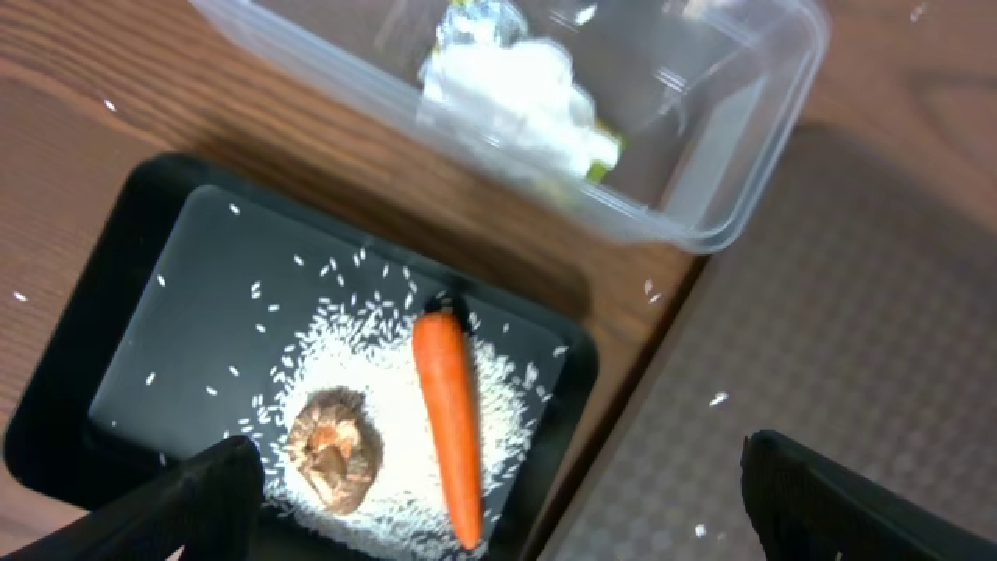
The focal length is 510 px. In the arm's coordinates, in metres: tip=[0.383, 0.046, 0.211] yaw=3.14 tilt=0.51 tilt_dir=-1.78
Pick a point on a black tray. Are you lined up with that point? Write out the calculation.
Black tray: at (67, 430)
Going straight down, the gripper lands at: (460, 354)
Offset right in the image ≈ -0.220 m
Offset up in the image ≈ -0.045 m
Image right, in the arm's axes = (cos(yaw), sin(yaw)) = (cos(3.14), sin(3.14)) = (-1.000, 0.002)
Image up, in the arm's axes = (-sin(yaw), cos(yaw)) = (-0.002, -1.000)
Move = offset right × image right + offset up × image up = -0.220 × (-1.000, 0.002) + (-0.045) × (-0.002, -1.000) = (0.220, 0.045) m
Goal = tip + move = (0.383, 0.046) + (0.220, 0.045) = (0.603, 0.091) m
Distance to move = √(0.220² + 0.045²) = 0.225 m
Lined up (within 0.02 m)? 0.225 ≥ 0.02, so no
